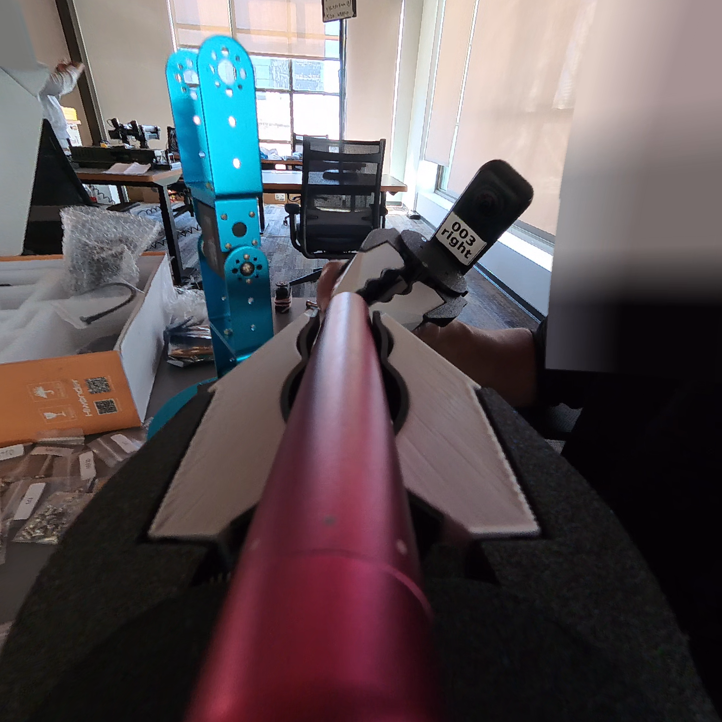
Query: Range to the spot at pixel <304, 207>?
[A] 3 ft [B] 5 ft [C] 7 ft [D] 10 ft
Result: [C] 7 ft
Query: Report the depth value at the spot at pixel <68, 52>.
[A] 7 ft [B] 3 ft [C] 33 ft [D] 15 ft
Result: [D] 15 ft
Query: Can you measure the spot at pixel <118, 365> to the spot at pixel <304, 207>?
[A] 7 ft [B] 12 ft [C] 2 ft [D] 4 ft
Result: [A] 7 ft
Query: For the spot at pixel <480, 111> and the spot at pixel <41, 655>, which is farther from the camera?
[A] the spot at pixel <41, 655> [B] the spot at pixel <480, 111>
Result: [B] the spot at pixel <480, 111>
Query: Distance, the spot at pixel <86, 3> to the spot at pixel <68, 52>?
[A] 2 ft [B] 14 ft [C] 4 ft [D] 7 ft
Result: [A] 2 ft
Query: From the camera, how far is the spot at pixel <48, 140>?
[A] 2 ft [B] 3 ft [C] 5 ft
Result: [C] 5 ft
